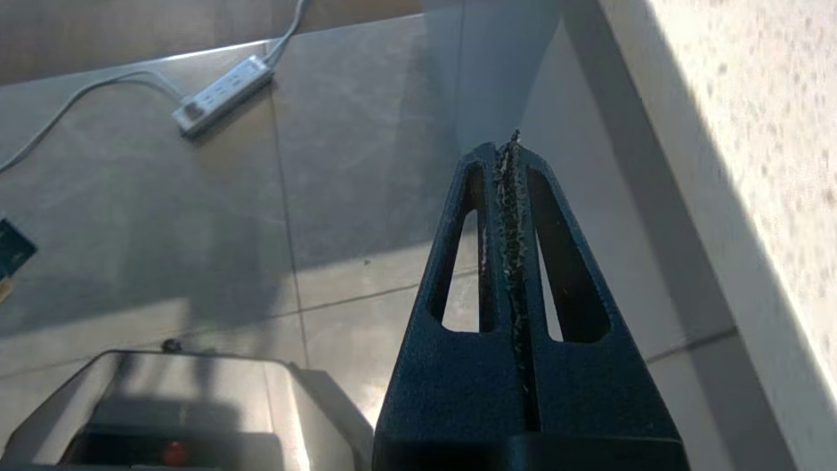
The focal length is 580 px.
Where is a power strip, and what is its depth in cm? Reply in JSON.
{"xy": [247, 77], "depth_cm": 111.7}
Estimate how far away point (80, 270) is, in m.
0.99
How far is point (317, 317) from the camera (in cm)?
98.7
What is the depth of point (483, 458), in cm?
7.0
